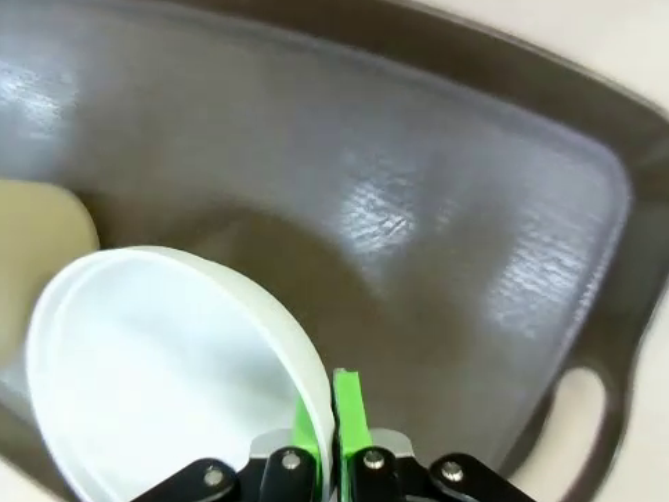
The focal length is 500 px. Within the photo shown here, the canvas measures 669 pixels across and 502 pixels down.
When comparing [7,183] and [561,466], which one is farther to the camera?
[561,466]

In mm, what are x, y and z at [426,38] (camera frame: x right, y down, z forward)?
(32, -74, 163)

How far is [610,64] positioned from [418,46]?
0.08 metres

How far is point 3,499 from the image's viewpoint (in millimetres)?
291

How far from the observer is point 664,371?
0.18 meters

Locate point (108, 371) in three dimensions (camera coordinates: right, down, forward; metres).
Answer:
(-0.079, 0.042, 0.161)

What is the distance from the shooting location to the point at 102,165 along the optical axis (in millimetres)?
213

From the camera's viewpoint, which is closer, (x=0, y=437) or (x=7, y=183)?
(x=7, y=183)

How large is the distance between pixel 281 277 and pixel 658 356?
0.17 meters

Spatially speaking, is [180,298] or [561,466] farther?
[561,466]

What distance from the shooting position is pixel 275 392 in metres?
0.16

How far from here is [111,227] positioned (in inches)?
8.59

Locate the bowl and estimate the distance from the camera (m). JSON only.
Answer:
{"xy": [174, 369], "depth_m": 0.162}

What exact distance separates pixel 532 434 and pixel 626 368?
0.06 metres

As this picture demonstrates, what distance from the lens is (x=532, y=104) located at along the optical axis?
0.17 metres

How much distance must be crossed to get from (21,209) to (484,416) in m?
0.21

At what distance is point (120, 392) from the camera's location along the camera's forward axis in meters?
0.16

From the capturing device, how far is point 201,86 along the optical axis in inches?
7.79
